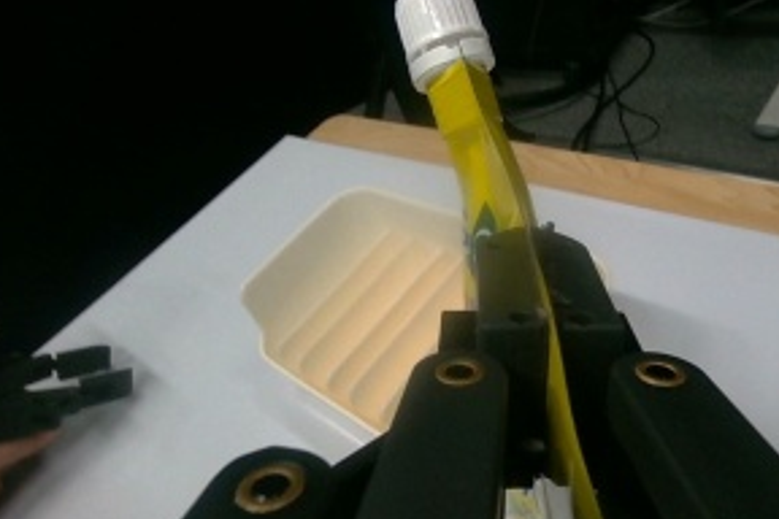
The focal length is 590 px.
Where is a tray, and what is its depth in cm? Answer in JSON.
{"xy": [347, 301], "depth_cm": 42.1}
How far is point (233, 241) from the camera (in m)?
0.613
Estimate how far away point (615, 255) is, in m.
0.454
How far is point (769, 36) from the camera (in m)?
1.712
